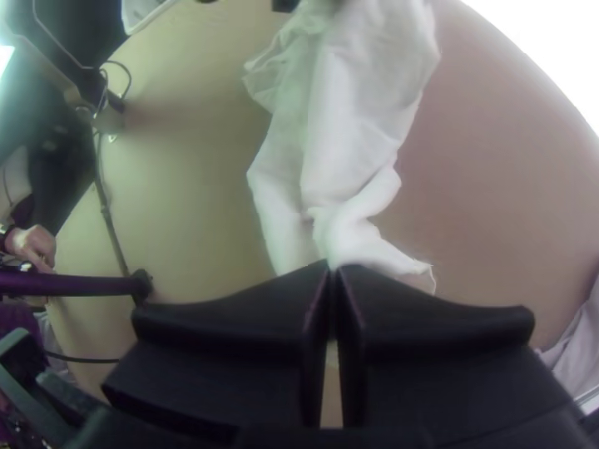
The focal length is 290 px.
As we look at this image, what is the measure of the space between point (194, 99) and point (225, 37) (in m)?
0.14

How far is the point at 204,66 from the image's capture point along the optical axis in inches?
17.25

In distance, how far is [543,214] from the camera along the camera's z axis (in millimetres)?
273

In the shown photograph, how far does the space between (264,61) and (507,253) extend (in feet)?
1.47

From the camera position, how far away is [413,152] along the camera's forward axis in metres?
0.33

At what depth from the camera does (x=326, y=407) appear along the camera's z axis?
315 mm

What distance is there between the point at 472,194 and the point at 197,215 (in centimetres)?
37.0

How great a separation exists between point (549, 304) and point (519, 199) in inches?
6.02

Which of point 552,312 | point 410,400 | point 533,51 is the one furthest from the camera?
point 533,51

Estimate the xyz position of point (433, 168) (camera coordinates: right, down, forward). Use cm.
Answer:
(16.5, -6.7, 32.1)

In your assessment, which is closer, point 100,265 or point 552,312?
point 552,312

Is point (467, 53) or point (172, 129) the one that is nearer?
point (467, 53)

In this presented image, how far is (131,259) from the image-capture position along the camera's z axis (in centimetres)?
42.2

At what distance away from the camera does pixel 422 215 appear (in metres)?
0.32

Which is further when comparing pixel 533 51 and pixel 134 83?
pixel 134 83

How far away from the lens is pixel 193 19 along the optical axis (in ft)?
1.56

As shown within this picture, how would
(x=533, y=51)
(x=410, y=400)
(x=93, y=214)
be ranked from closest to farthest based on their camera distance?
(x=410, y=400) < (x=533, y=51) < (x=93, y=214)

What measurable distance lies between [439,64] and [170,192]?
45.3 centimetres

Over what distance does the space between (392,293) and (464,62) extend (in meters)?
0.43

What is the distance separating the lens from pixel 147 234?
41.7 cm

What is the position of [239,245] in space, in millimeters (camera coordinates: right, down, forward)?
(-80, 29, 372)

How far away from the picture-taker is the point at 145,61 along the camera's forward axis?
49.3 centimetres

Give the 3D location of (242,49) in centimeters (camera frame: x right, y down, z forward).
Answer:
(-10.8, -29.7, 42.1)
